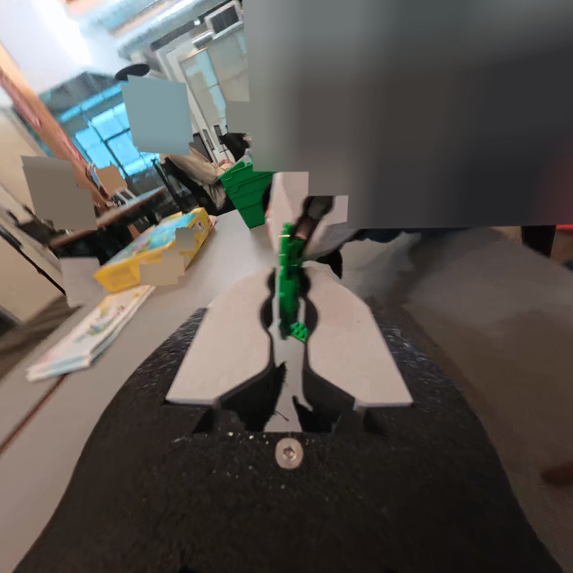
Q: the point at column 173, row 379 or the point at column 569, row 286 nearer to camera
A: the point at column 173, row 379
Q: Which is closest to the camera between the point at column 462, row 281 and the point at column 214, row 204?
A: the point at column 462, row 281
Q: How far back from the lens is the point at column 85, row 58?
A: 3432 millimeters
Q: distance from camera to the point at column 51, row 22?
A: 3122 millimeters
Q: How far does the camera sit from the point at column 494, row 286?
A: 211 millimeters
